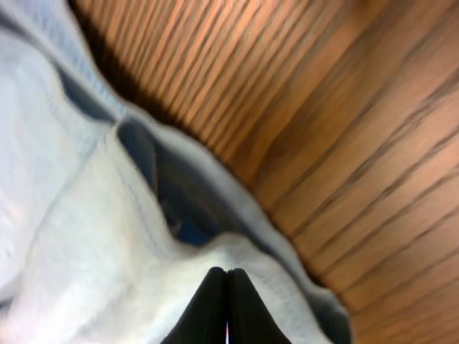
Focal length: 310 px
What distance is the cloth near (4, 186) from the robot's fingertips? 10.9 cm
